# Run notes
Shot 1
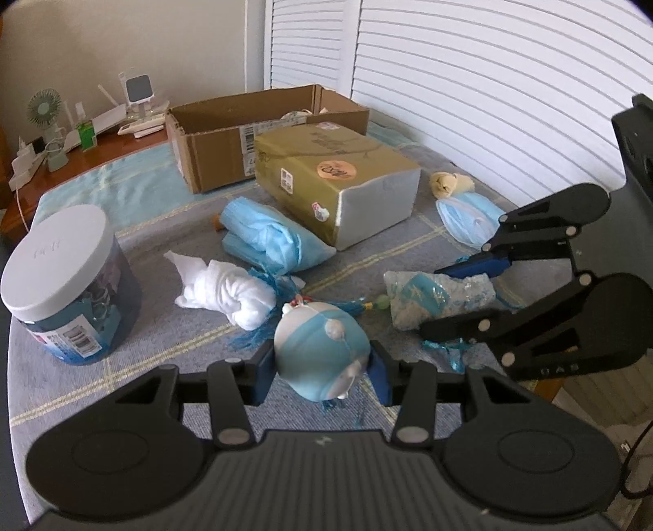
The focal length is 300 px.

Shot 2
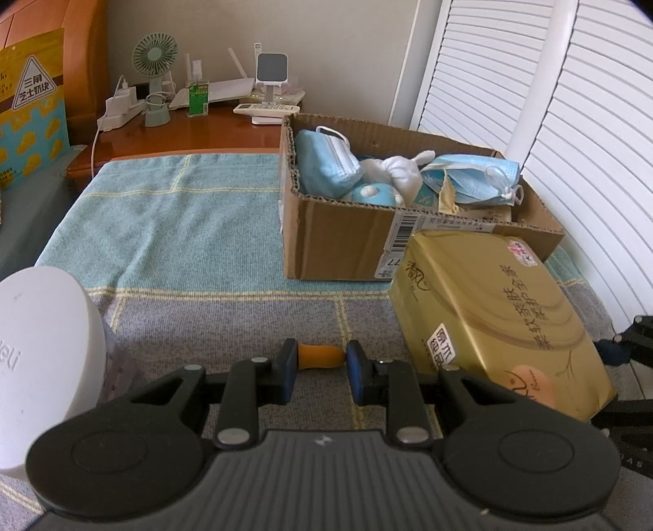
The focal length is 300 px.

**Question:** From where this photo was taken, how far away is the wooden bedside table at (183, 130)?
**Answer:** 0.501m

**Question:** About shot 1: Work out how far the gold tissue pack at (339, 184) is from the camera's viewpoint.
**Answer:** 0.208m

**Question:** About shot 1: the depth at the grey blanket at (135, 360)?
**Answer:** 0.169m

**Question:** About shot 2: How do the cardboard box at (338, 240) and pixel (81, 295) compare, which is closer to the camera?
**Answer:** pixel (81, 295)

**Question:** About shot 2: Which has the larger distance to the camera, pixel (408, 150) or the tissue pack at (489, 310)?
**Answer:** pixel (408, 150)

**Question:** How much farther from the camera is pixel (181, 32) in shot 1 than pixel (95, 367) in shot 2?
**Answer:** 0.538m

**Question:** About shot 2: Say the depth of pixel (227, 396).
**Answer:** 0.075m

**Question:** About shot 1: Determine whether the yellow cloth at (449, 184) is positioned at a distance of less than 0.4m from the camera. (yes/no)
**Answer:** yes

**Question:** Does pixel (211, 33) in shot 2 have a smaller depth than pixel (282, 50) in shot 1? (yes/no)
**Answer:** yes

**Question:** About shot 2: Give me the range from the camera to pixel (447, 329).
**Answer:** 0.135m

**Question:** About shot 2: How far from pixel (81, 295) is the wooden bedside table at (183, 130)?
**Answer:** 0.529m

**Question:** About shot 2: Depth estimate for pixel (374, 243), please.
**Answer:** 0.180m

